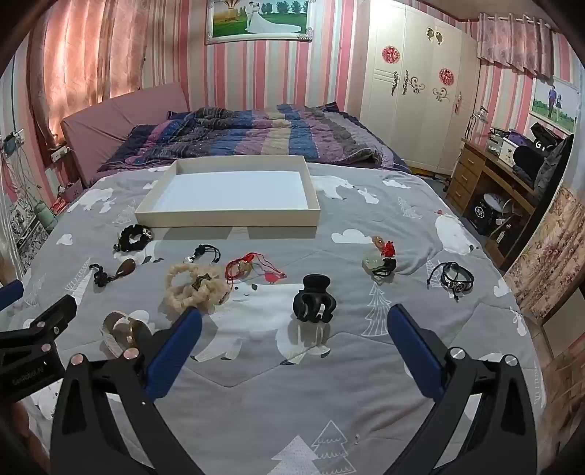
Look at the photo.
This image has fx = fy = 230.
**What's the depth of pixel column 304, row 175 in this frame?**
Around 0.493 m.

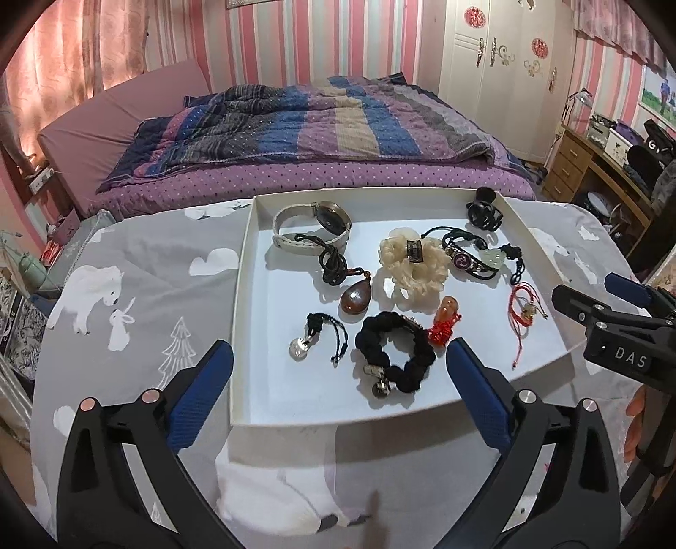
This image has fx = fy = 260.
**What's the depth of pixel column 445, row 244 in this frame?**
Around 0.264 m.

